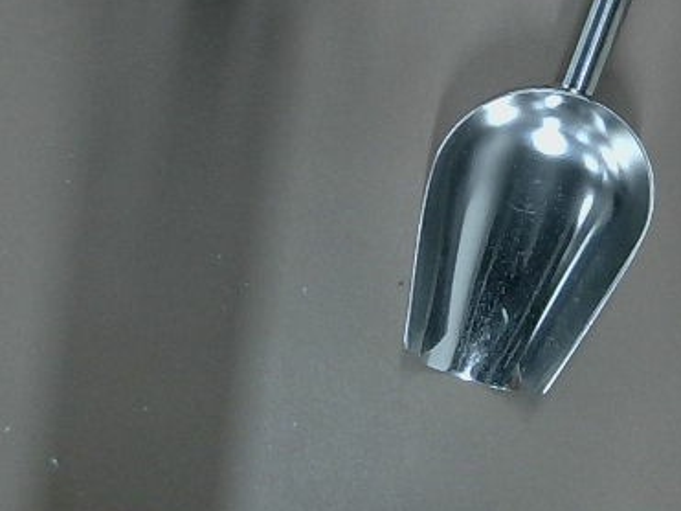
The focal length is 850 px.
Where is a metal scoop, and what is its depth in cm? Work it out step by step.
Pixel: (533, 239)
Endpoints: (499, 95), (654, 190)
Apparent size = sqrt((654 - 499)**2 + (190 - 95)**2) = 182 px
Real size ~ 7.8 cm
Depth = focal length * real size / apparent size = 850 * 7.8 / 182 = 36.4 cm
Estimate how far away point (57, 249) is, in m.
0.40
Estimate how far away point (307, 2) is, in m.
0.40
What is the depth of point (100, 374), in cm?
39.8
